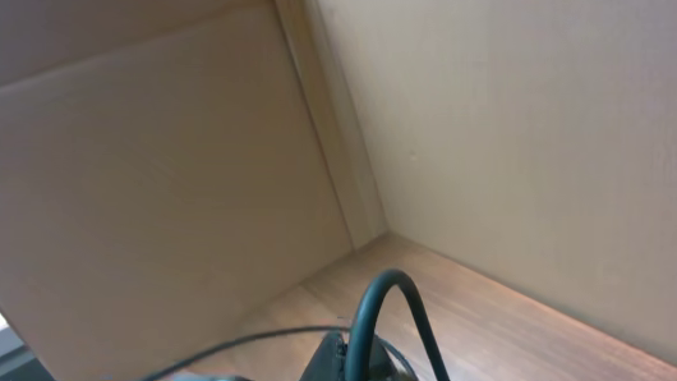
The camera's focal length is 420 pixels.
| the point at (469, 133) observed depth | 68.6 cm. |
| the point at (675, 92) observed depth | 40.8 cm. |
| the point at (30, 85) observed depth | 68.5 cm. |
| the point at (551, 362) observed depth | 60.0 cm. |
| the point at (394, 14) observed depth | 70.7 cm. |
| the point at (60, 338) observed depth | 78.3 cm. |
